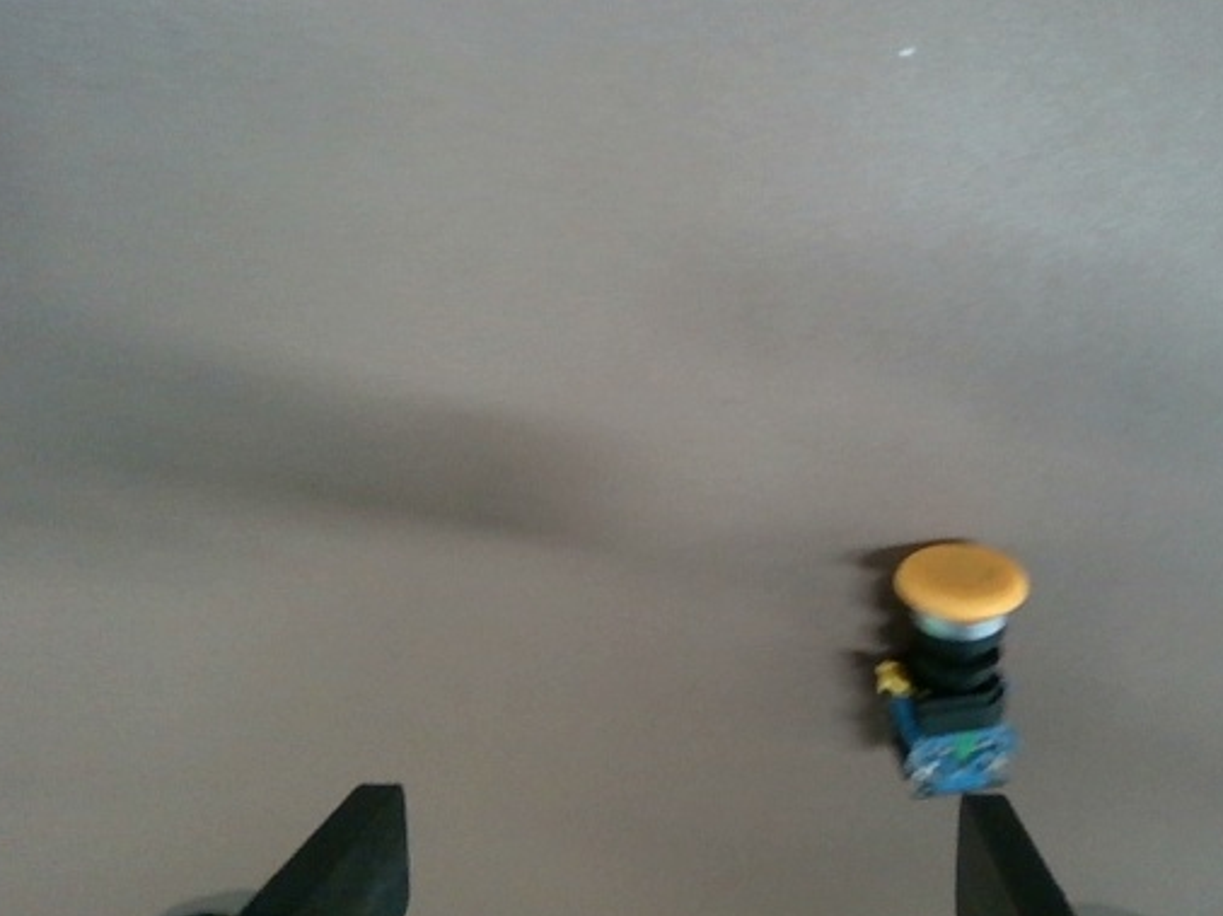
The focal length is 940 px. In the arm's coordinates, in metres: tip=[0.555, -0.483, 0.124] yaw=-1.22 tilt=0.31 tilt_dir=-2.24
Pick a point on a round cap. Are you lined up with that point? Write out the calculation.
Round cap: at (963, 583)
Going straight down, the gripper lands at: (636, 550)
Offset right in the image ≈ 0.097 m
Offset up in the image ≈ -0.010 m
Image right, in the arm's axes = (cos(yaw), sin(yaw)) = (cos(-1.22), sin(-1.22)) = (0.344, -0.939)
Image up, in the arm's axes = (-sin(yaw), cos(yaw)) = (0.939, 0.344)
Move = offset right * image right + offset up * image up = 0.097 * (0.344, -0.939) + (-0.010) * (0.939, 0.344) = (0.024, -0.095) m
New position = tip + move = (0.555, -0.483) + (0.024, -0.095) = (0.579, -0.578) m
Distance to move = sqrt(0.024^2 + (-0.095)^2) = 0.098 m
Lined up (within 0.02 m)? 0.098 >= 0.02, so no
